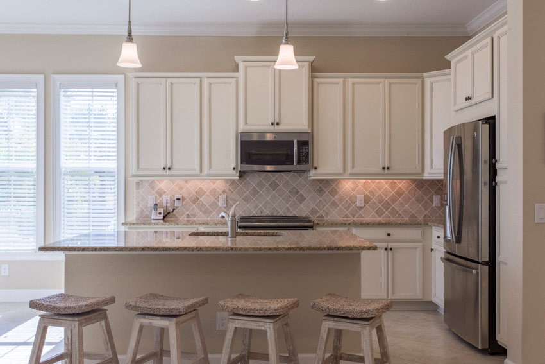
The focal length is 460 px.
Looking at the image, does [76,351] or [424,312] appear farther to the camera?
[424,312]

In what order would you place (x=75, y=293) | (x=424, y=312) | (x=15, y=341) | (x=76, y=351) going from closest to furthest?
(x=76, y=351) → (x=75, y=293) → (x=15, y=341) → (x=424, y=312)

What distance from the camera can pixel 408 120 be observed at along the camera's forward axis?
475cm

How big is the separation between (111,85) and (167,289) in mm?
2889

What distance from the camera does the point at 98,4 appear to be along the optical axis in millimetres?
4371

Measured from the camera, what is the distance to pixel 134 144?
4.67 meters

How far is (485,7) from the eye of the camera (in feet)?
14.7

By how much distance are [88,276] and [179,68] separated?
2.78 meters

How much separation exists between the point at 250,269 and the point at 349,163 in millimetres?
2176

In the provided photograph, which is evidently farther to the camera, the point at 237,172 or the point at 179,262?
the point at 237,172

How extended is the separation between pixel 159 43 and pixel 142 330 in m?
3.39

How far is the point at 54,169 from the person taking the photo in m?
4.95

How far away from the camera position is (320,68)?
16.5 ft

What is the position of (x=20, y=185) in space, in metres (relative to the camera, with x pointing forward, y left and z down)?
(4.95, 2.68, 0.04)

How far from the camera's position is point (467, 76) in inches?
145

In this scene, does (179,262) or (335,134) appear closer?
(179,262)

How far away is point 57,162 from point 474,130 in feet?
13.4

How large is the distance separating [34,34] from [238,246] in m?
3.81

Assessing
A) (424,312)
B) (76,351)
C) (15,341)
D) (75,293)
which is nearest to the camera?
(76,351)

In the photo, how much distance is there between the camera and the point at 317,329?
290 cm

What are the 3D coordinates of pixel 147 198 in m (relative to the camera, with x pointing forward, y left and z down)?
(5.00, 1.34, 0.17)

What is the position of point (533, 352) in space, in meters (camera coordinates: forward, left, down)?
(2.83, -1.59, 1.04)

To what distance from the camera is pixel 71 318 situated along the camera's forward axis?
2.33m
